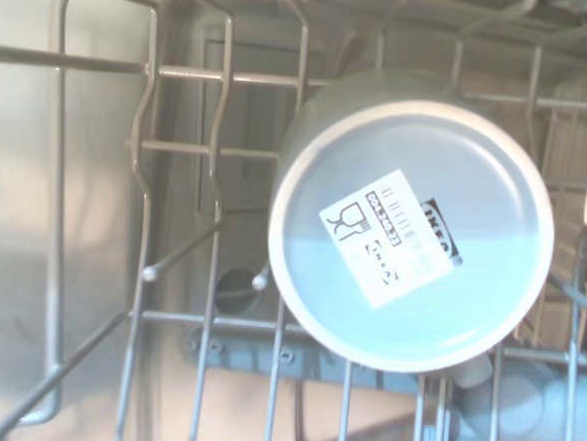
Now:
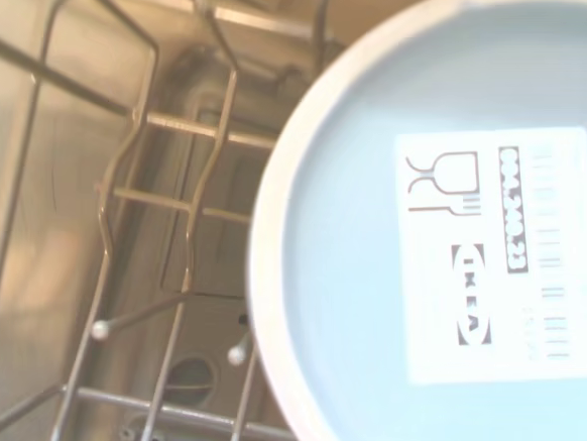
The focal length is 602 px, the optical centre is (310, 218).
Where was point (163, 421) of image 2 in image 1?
[218, 329]
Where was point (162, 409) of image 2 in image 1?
[214, 322]
